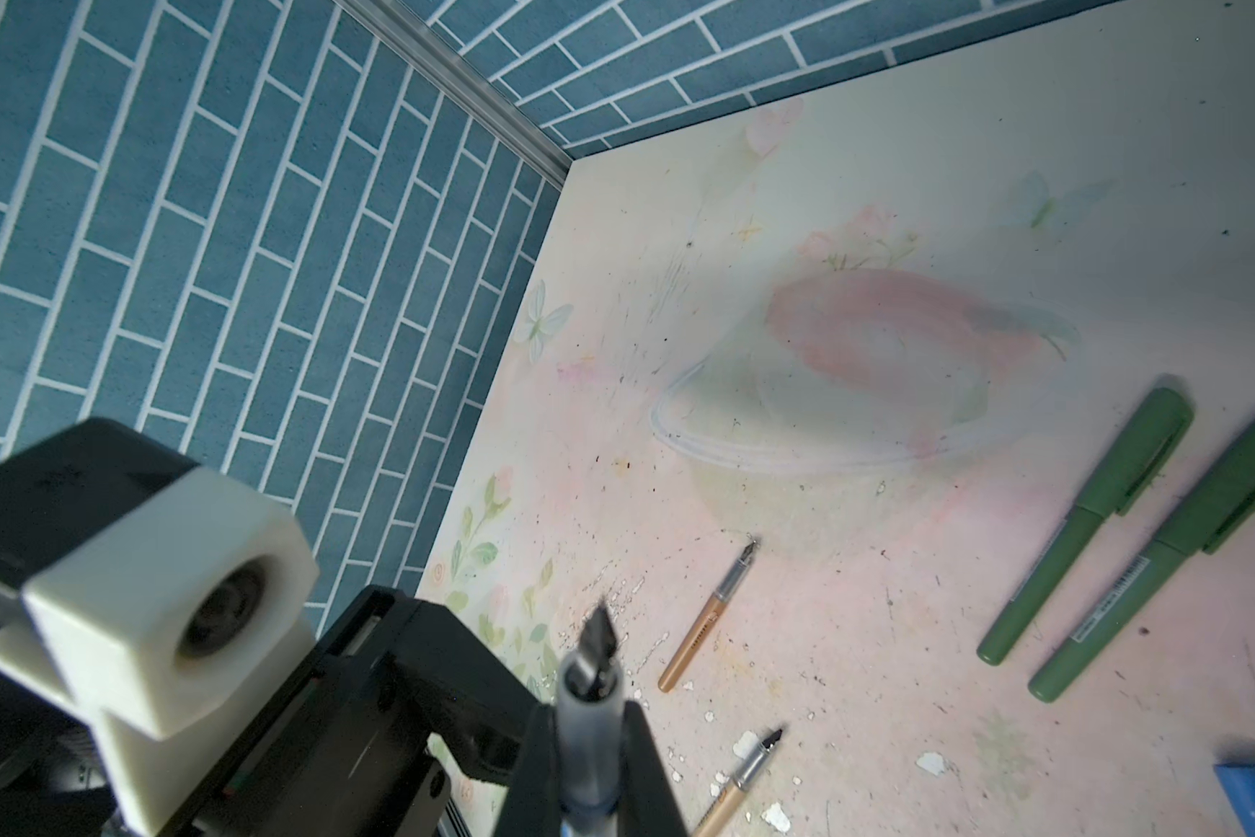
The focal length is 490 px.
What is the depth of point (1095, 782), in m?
0.209
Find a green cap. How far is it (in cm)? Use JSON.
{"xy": [1154, 431], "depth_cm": 21.6}
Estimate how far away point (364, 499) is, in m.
0.663
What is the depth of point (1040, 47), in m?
0.294
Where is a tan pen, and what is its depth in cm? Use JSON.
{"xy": [726, 590], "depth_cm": 34.4}
